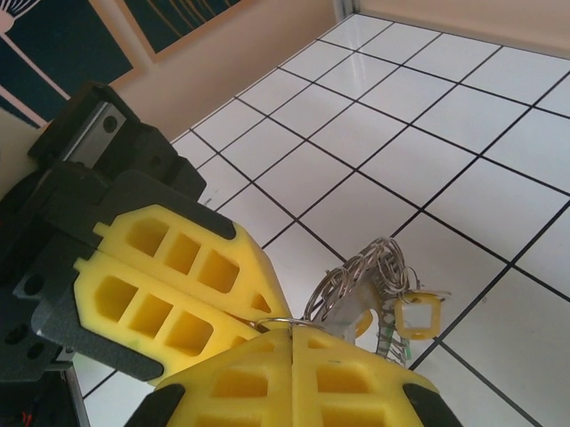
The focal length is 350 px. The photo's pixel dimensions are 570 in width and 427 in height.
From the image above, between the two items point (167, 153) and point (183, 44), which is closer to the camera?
point (167, 153)

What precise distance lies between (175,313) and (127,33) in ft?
1.901

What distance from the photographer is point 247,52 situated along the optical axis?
661 mm

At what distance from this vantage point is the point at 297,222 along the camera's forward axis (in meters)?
0.422

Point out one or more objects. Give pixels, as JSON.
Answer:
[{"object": "keys", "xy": [374, 294]}]

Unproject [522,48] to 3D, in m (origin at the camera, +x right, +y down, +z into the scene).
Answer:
(0.334, -0.238, 0.490)

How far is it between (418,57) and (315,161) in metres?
0.252

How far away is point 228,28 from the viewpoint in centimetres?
62.2

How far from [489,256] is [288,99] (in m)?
0.392

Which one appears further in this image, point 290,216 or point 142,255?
point 290,216

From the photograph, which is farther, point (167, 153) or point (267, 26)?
point (267, 26)

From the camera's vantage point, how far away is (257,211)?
0.451 m

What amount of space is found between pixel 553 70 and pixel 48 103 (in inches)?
27.64

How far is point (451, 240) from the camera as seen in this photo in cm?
35.1

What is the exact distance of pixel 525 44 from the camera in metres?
0.493

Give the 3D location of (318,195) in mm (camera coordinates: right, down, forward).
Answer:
(42, -27, 438)

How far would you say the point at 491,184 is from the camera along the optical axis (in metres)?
0.375

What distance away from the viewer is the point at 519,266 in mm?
316
